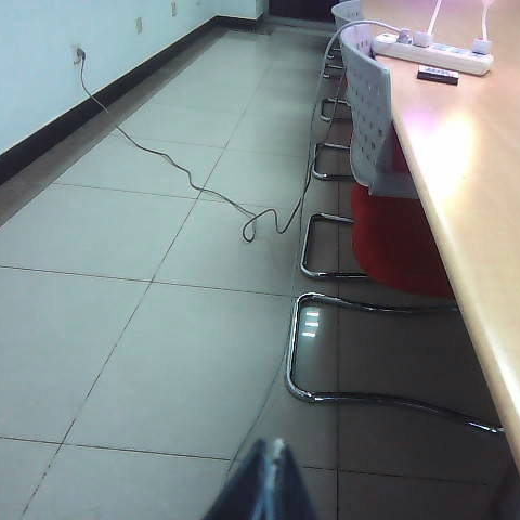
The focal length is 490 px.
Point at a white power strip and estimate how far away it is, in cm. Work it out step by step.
Location: (439, 54)
Opposite edges: (372, 41), (490, 66)
Size in the image = √((490 − 372)² + (66 − 41)²) = 121 px
True size ≈ 27.8 cm
Depth = focal length × true size ÷ size in the image = 490 × 27.8 ÷ 121 = 112.6 cm
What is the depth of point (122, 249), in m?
1.739
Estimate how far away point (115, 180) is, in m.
2.185
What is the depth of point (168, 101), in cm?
317.2
